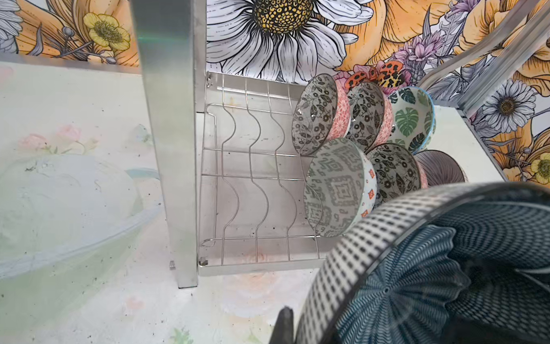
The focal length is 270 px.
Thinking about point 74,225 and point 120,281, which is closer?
point 120,281

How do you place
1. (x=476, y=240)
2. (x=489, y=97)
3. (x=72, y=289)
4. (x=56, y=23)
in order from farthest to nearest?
(x=489, y=97) > (x=56, y=23) > (x=72, y=289) > (x=476, y=240)

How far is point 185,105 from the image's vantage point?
0.13m

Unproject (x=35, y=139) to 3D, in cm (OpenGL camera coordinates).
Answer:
(-30.9, 3.9, -39.2)

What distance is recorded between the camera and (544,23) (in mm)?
528

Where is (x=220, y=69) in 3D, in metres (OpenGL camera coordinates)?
(-0.105, 0.190, -0.556)

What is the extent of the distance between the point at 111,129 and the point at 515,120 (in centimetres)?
85.0

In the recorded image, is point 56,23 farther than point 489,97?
No

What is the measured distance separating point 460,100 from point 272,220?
69.2cm

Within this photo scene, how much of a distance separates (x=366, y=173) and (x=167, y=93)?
226 millimetres

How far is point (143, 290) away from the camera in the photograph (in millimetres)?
317

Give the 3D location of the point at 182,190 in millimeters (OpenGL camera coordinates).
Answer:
(-57, -11, -179)

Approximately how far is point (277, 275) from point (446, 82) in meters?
0.64

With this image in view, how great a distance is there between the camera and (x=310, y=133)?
45.2 cm

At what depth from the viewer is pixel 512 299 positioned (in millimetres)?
102

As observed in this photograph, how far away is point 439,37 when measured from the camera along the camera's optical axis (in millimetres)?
556

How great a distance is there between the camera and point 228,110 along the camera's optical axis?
0.43 m

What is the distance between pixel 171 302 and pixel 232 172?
0.516 ft

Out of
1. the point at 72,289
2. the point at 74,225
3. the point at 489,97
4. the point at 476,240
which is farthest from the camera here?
the point at 489,97

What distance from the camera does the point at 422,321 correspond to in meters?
0.12

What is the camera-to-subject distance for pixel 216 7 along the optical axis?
0.46 meters

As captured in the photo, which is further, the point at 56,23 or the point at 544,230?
the point at 56,23

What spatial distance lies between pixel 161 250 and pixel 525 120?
796mm
